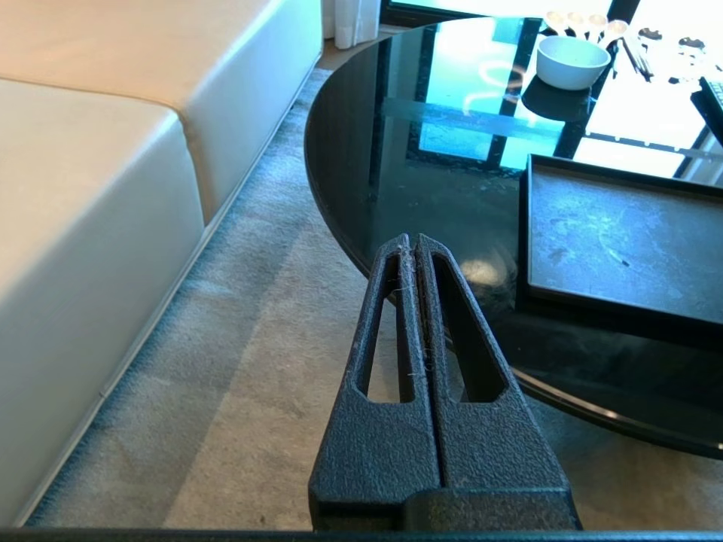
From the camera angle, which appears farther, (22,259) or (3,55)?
(3,55)

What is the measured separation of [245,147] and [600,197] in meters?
0.733

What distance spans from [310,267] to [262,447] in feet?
1.383

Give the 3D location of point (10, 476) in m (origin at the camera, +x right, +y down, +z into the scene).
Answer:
(-0.401, 0.235, 0.565)

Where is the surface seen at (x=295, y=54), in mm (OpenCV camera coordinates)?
(-176, -576, 1331)

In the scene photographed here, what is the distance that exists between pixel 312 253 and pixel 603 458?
0.714m

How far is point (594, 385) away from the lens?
0.433 m

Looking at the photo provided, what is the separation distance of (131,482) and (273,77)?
0.895 metres

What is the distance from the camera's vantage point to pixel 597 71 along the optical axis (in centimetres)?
80.8

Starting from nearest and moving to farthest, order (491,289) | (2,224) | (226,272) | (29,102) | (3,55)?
(491,289) → (2,224) → (29,102) → (3,55) → (226,272)

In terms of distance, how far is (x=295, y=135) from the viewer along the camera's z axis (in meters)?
1.476

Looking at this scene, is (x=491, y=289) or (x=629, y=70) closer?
(x=491, y=289)

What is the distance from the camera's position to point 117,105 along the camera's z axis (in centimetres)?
76.7

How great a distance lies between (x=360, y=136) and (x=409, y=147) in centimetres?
7.1

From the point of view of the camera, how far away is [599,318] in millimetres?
487

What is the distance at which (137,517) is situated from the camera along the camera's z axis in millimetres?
752

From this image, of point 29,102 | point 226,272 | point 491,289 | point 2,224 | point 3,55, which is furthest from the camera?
point 226,272

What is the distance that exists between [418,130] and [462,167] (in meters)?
0.102

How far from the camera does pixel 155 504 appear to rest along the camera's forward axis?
0.768 metres

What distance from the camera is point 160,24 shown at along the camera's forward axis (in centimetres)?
96.8

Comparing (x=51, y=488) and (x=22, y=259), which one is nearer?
(x=22, y=259)

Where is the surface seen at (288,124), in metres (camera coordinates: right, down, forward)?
(-0.221, -0.443, 1.518)

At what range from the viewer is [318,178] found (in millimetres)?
628
